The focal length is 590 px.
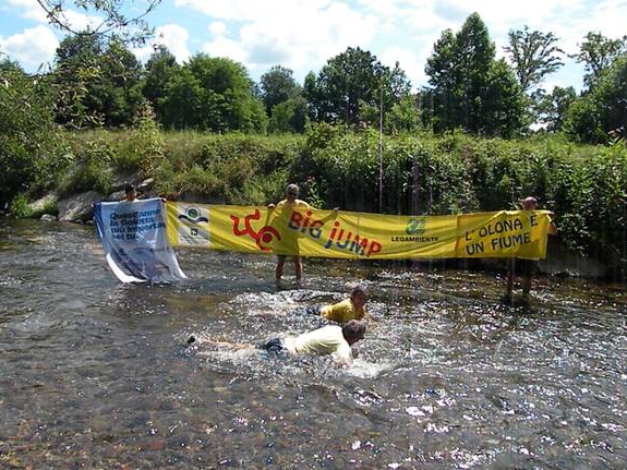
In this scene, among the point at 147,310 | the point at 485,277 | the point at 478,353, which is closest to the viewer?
the point at 478,353

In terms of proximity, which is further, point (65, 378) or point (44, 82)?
point (65, 378)

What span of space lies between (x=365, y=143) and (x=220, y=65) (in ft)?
210

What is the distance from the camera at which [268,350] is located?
7.87 meters

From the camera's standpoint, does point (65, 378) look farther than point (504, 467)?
Yes

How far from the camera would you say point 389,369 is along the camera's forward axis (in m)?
7.83

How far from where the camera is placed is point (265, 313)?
407 inches

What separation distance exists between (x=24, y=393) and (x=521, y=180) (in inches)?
545

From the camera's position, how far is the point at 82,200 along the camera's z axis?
2491 centimetres

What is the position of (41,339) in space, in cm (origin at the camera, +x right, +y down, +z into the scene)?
(-388, 150, 849)

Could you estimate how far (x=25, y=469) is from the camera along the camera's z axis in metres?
5.15

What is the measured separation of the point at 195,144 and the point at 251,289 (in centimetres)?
1405

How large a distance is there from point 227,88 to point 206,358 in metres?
72.8

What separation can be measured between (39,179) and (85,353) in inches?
839

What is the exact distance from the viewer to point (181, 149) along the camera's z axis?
24.8m

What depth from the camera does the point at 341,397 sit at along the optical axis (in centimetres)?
687

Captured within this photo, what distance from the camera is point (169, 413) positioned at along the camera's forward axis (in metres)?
6.30

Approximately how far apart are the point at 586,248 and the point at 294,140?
11.3 meters

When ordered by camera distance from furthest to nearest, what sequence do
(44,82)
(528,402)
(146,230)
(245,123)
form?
(245,123) → (146,230) → (528,402) → (44,82)

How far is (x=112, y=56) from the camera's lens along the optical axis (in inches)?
225

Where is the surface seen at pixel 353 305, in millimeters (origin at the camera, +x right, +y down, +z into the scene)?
(618, 1085, 9111)

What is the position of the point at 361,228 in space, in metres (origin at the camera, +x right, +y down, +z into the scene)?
(1.04, -0.14, 12.91)
